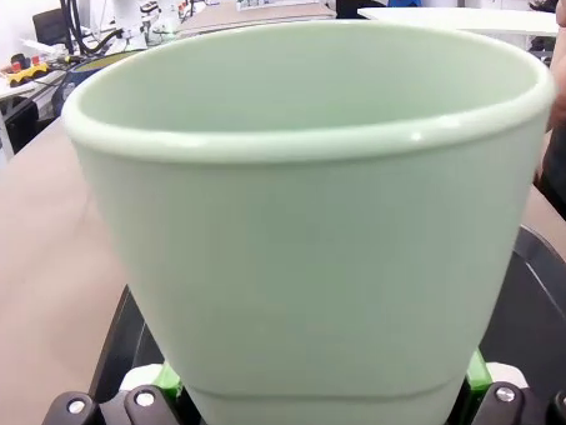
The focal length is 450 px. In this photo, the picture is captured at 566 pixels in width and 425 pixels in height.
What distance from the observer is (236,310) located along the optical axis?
0.206 feet

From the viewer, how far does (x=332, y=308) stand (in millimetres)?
60

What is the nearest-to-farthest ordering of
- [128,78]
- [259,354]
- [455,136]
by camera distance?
1. [455,136]
2. [259,354]
3. [128,78]

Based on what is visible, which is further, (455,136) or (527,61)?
(527,61)

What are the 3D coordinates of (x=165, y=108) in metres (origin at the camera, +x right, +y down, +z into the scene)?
(-0.029, -0.025, 0.105)

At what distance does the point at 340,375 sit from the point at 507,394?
1.93 inches

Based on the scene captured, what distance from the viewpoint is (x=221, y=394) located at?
81 mm

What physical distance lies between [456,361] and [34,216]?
425 mm

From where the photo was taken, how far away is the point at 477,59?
8.9 cm

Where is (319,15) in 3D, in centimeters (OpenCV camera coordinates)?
(12.7, -75.1, 161.2)

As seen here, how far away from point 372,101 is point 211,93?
1.66 inches

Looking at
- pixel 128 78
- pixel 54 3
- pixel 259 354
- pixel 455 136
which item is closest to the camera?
pixel 455 136

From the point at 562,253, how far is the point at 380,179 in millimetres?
293

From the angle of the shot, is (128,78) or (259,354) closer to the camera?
(259,354)

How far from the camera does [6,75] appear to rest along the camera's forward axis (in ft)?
5.48

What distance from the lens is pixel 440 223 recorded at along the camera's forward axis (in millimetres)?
55

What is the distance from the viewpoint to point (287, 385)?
7.2cm

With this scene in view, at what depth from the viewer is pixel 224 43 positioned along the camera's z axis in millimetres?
110

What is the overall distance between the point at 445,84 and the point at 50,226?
37.8 centimetres

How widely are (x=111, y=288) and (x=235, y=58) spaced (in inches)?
9.11

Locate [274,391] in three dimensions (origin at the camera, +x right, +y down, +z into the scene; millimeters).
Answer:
(-2, 31, 74)

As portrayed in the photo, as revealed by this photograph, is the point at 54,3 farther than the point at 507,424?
Yes

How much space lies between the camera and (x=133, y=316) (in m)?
0.26
